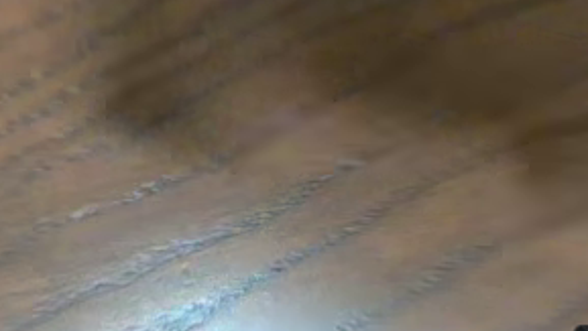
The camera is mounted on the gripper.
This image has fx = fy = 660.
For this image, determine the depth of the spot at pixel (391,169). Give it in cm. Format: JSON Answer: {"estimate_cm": 13.1}
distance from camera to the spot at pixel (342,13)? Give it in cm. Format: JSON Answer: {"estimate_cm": 12.7}
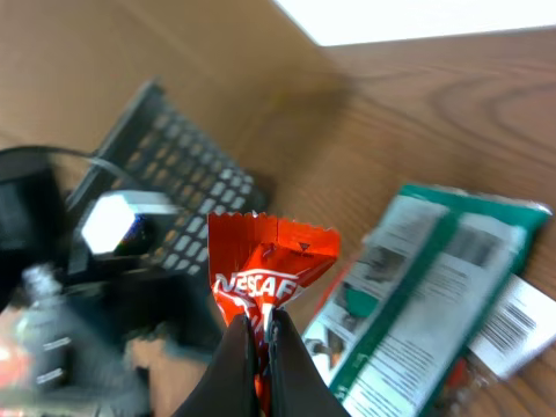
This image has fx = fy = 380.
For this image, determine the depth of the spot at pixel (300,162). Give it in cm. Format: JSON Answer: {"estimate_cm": 67.4}
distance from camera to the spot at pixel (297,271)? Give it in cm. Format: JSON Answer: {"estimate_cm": 10.8}
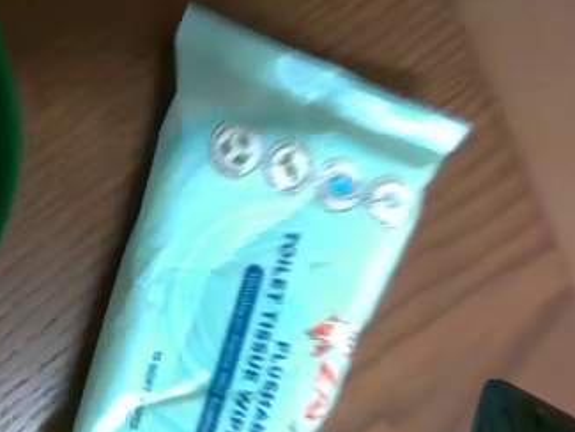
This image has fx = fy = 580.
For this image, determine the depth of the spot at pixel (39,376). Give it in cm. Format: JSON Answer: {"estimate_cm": 15.0}
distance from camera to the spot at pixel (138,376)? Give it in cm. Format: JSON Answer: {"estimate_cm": 14.7}
